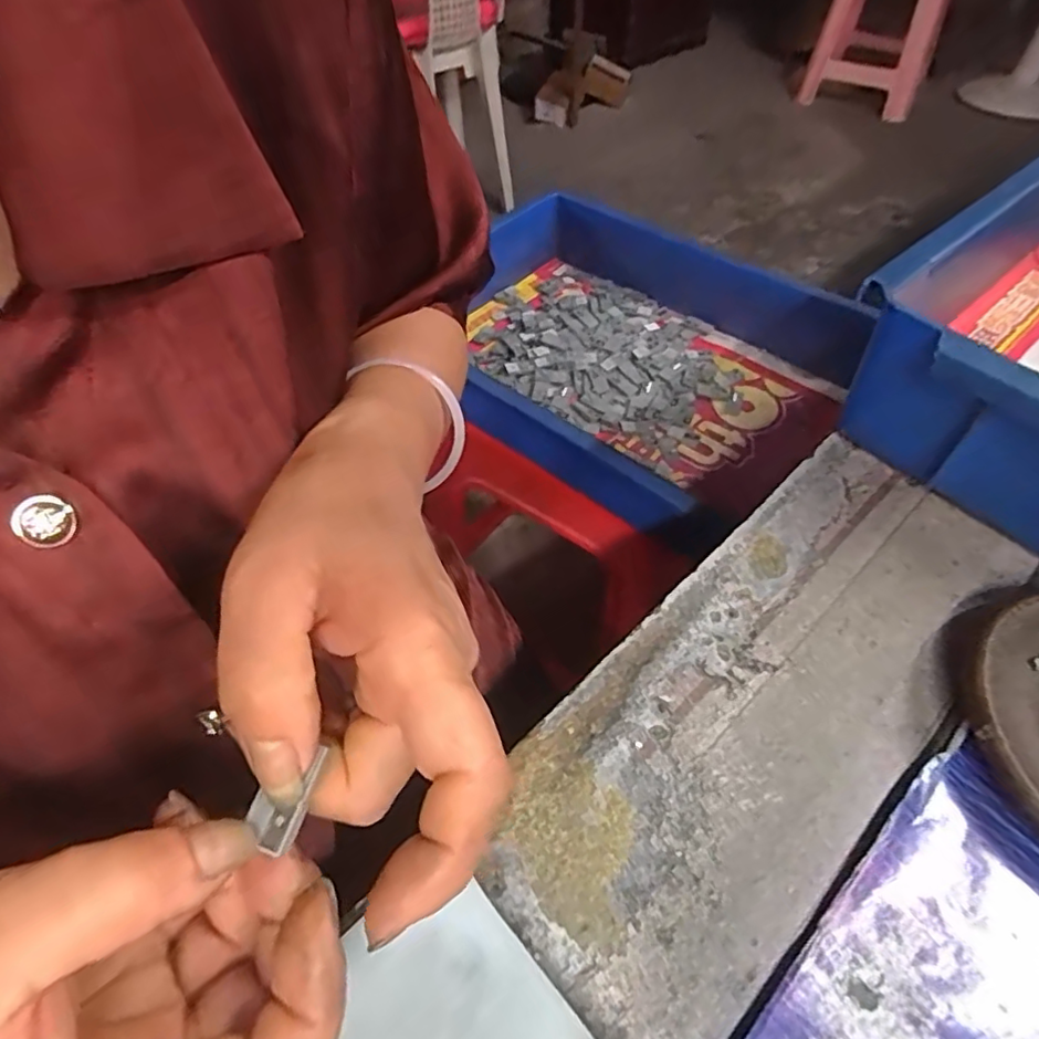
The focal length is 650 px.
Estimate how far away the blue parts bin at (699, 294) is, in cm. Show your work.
Opposite edges: (490, 234), (854, 373)
Physical size ≈ 35.4 cm
Size in the image = √((854 - 490)² + (373 - 234)²) = 390 px
Distance from the camera = focal length × physical size / size in the image = 650 × 35.4 / 390 = 59.0 cm
